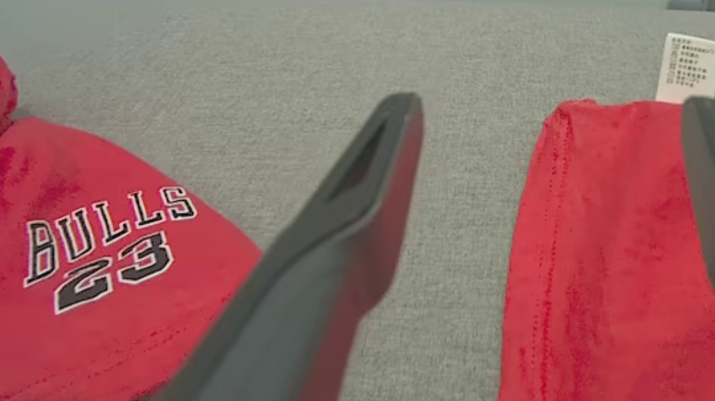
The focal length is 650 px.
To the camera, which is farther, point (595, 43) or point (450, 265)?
point (595, 43)

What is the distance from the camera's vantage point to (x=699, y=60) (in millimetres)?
275

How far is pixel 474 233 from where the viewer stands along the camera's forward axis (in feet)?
0.876

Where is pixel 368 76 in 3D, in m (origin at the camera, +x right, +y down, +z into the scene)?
(0.005, -0.068, 0.361)

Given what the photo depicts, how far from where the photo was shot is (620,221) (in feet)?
0.817

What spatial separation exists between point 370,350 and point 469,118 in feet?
0.426

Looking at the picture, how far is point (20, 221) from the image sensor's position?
0.281 metres

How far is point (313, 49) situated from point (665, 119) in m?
0.210

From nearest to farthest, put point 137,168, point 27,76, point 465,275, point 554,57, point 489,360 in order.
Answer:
point 489,360
point 465,275
point 137,168
point 554,57
point 27,76

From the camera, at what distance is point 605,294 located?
230 millimetres

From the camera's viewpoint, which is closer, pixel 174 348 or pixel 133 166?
pixel 174 348

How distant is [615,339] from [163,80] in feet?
0.916

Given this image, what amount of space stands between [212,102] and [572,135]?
18.8 cm

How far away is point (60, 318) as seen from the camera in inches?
9.69

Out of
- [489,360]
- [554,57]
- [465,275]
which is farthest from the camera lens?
[554,57]

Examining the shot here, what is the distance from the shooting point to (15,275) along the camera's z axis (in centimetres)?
27.2

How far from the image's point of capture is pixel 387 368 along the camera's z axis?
23.5 cm

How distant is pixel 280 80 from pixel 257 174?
76mm

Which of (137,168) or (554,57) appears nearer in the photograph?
(137,168)

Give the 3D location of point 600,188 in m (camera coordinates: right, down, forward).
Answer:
(0.102, -0.003, 0.265)

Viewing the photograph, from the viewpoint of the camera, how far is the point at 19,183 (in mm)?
292

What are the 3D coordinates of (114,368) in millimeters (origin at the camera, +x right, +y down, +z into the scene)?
(-71, 50, 232)

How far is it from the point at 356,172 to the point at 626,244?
18.3 centimetres
